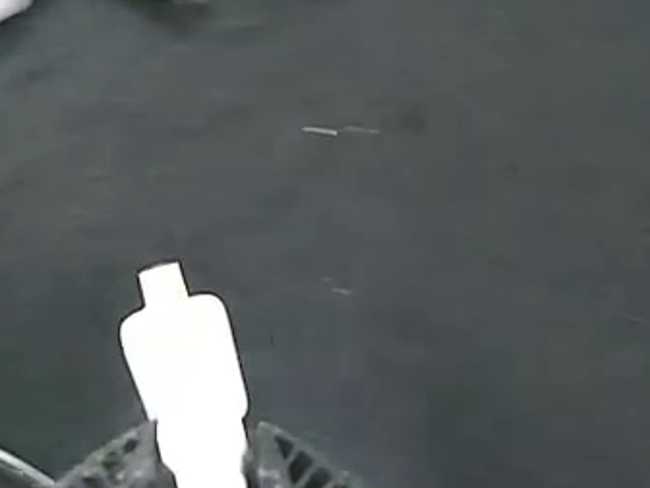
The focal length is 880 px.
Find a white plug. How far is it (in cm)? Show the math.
Location: (178, 345)
Edge pixels: (157, 441), (242, 416)
Size in pixels = sqrt((242 - 157)^2 + (441 - 416)^2) = 89 px
True size: about 1.2 cm
Depth = focal length * true size / size in pixels = 880 * 1.2 / 89 = 11.9 cm
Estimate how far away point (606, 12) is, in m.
0.24
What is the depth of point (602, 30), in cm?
24.1
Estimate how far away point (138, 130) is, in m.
0.23
